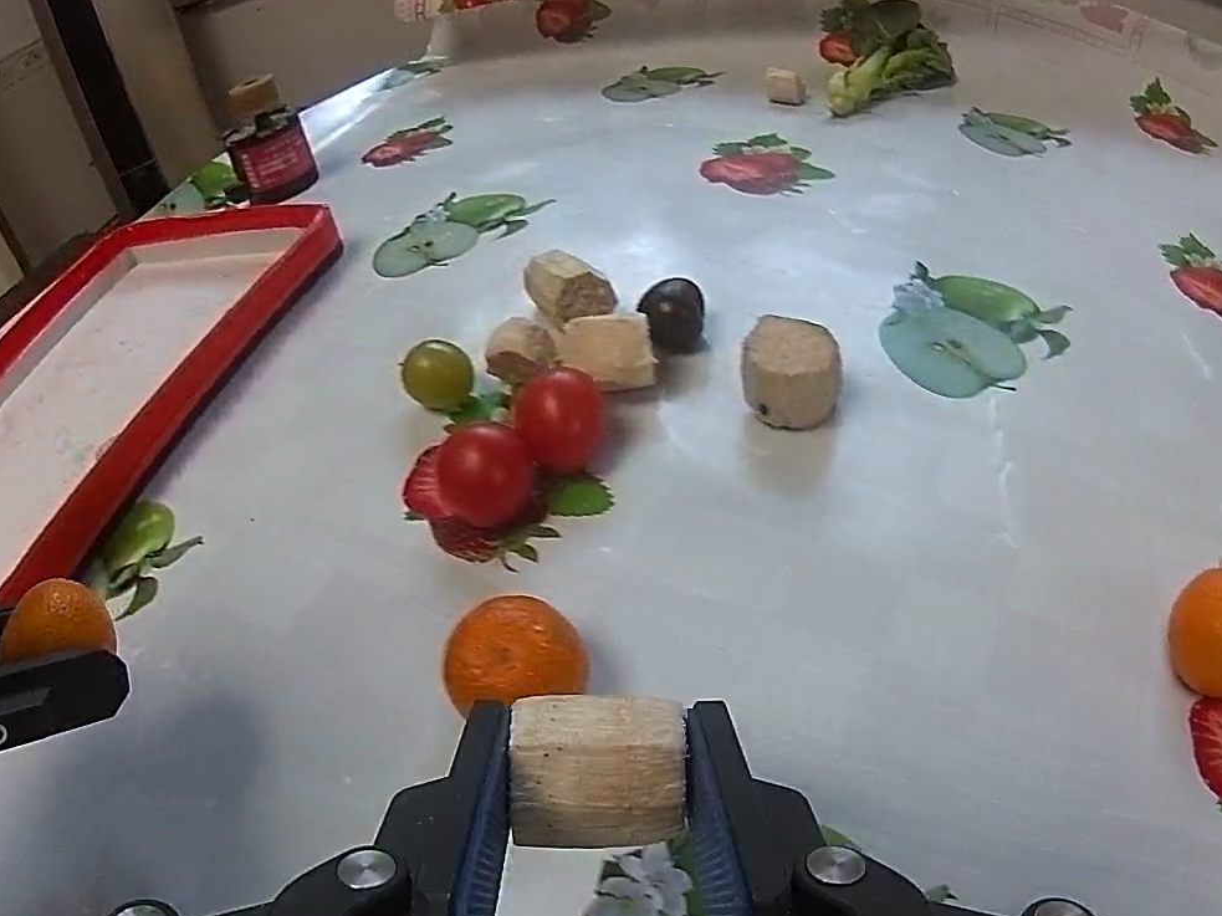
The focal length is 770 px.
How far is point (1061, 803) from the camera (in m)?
0.159
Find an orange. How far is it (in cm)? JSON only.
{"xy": [507, 649], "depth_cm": 18.0}
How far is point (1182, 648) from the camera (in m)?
0.162
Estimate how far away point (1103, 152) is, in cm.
38.6
